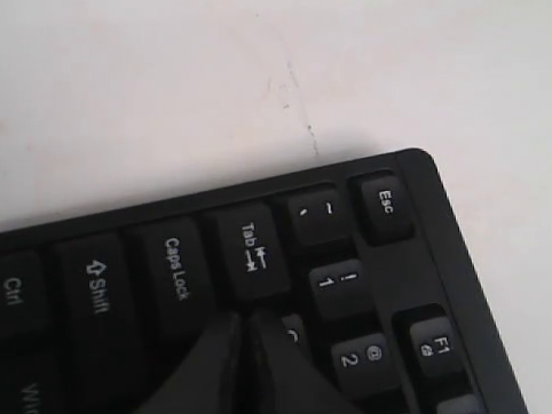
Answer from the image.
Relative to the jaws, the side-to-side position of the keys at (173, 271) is 1.6 centimetres left.
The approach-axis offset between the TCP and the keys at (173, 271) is 2.1 centimetres.
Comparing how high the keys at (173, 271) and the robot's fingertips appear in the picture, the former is higher.
